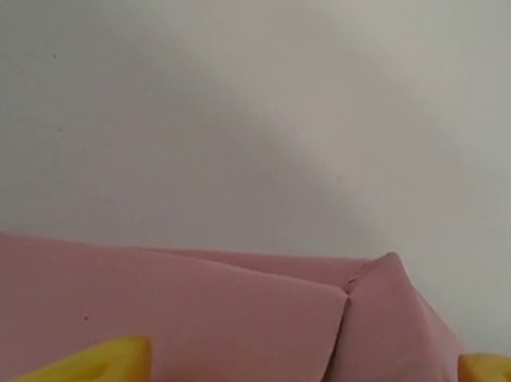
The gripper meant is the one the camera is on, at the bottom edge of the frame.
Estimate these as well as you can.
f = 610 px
(1) Quick one: depth of the box near 203,351?
Solution: about 3.8 inches
(2) How far do I shift left or right to line up with the box near 203,351?
Solution: 0.7 inches to the left
